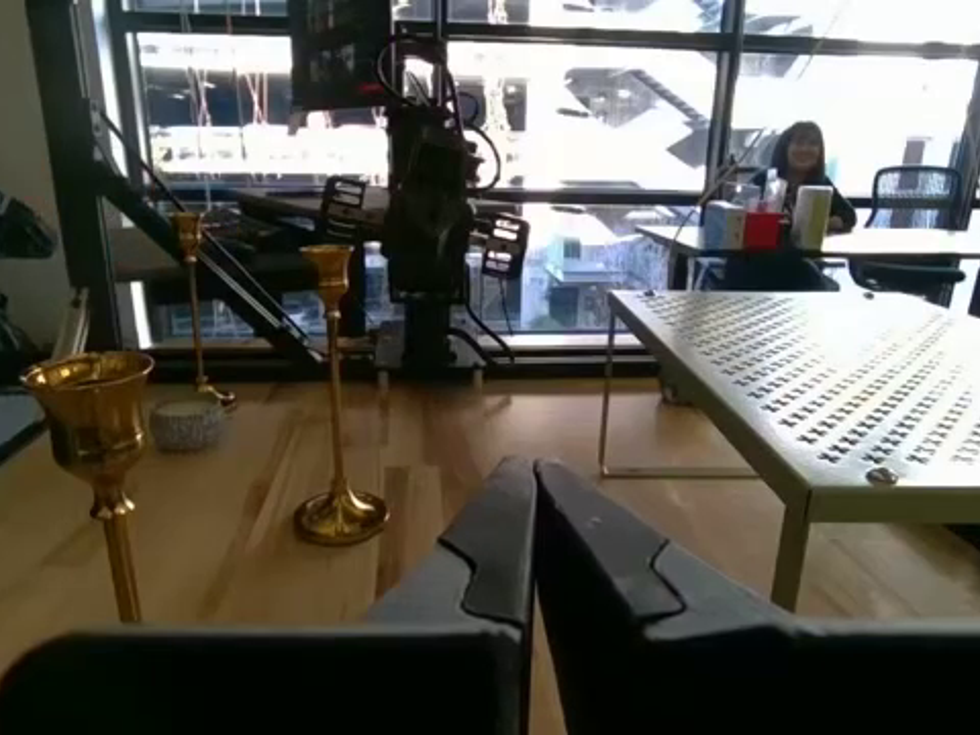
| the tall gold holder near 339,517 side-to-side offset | 107 millimetres to the left |
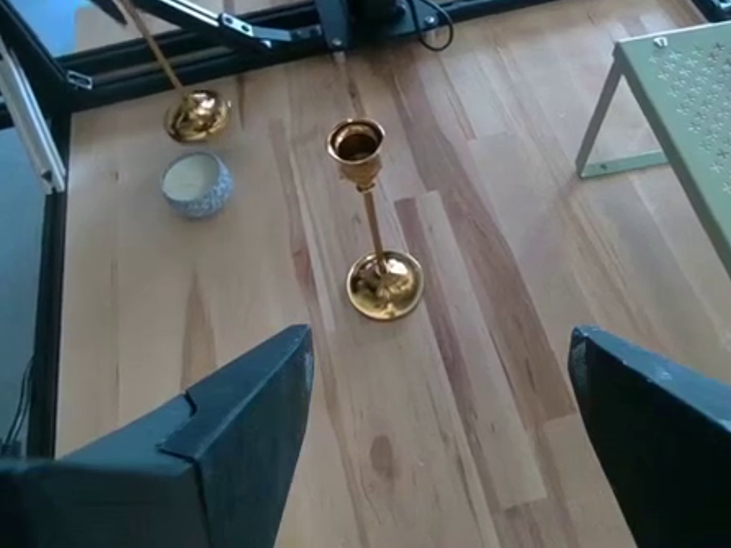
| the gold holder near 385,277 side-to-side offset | 25 millimetres to the left |
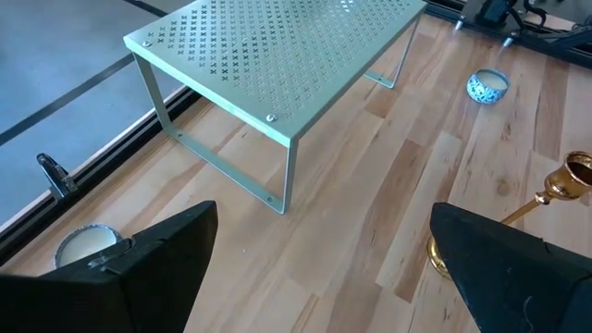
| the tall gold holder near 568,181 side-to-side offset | 180 millimetres to the right |
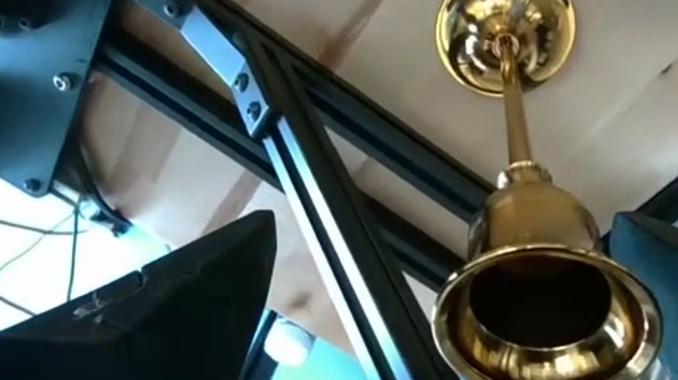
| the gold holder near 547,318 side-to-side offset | 16 millimetres to the right |
